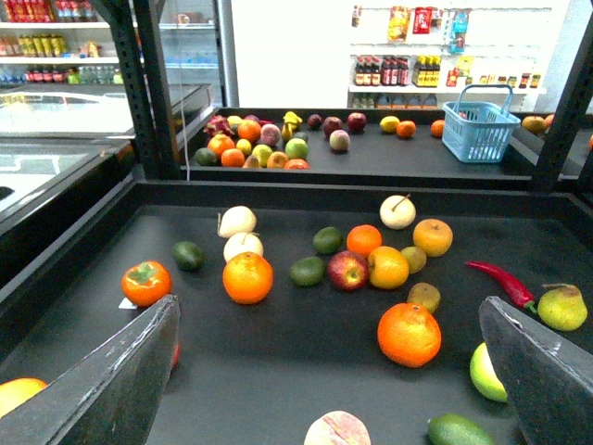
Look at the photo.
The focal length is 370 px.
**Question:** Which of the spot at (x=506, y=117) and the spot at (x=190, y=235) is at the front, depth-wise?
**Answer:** the spot at (x=190, y=235)

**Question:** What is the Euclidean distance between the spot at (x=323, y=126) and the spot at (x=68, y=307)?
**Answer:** 1.22 m

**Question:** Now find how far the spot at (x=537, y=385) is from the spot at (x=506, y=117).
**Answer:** 1.52 m

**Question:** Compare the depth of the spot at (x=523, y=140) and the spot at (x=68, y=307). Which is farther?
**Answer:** the spot at (x=523, y=140)

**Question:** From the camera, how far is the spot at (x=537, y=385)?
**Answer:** 0.08 m

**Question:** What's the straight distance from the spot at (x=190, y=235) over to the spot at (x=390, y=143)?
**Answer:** 0.95 m

